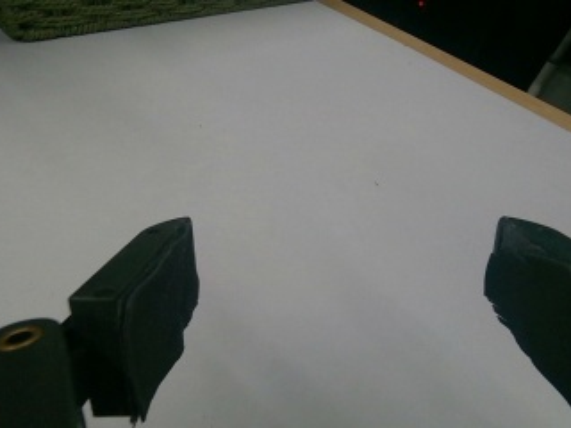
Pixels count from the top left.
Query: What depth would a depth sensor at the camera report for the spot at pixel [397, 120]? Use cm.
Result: 31.1 cm
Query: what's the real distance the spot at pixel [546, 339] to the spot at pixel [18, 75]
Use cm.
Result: 32.5 cm
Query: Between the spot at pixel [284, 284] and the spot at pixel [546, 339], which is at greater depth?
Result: the spot at pixel [284, 284]
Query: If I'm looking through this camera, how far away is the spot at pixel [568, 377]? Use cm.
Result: 6.8 cm
